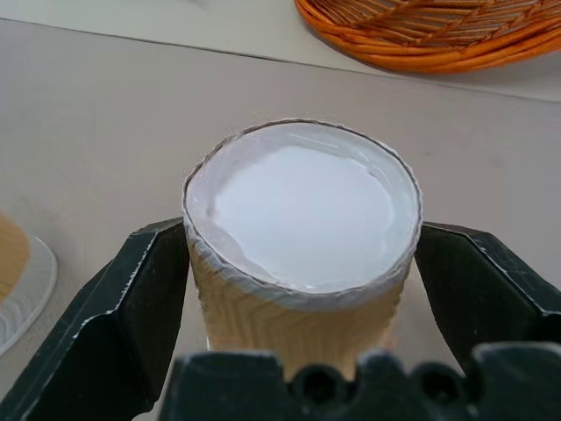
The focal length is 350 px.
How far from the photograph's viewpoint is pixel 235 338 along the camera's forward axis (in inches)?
3.12

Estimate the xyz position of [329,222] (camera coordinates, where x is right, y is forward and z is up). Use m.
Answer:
(0.012, 0.079, -0.003)

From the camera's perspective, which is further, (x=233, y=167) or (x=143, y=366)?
(x=233, y=167)

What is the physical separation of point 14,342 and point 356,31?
264mm

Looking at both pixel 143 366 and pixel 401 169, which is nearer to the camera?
pixel 143 366

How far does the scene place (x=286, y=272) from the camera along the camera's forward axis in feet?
0.226

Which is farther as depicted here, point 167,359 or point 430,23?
point 430,23

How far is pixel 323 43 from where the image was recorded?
0.281m

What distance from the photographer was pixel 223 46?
28.5cm

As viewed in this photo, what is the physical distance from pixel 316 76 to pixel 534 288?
22.4 cm

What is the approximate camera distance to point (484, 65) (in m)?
0.221

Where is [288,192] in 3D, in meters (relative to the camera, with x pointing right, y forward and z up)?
(0.003, 0.086, 0.004)

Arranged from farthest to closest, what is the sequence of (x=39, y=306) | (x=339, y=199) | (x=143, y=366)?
1. (x=39, y=306)
2. (x=339, y=199)
3. (x=143, y=366)

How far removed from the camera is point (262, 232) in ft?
0.253

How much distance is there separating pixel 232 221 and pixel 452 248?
0.167 feet

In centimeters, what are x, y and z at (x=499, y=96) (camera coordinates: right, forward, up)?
(15.2, 23.4, 7.5)

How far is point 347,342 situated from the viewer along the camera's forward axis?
0.074 metres

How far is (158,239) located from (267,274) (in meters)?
0.027

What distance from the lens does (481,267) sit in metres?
0.069

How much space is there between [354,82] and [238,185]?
19.4 cm

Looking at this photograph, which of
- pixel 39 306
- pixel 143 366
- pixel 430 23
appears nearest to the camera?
pixel 143 366

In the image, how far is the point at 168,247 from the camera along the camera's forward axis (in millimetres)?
81

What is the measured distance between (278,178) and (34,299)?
12.4cm
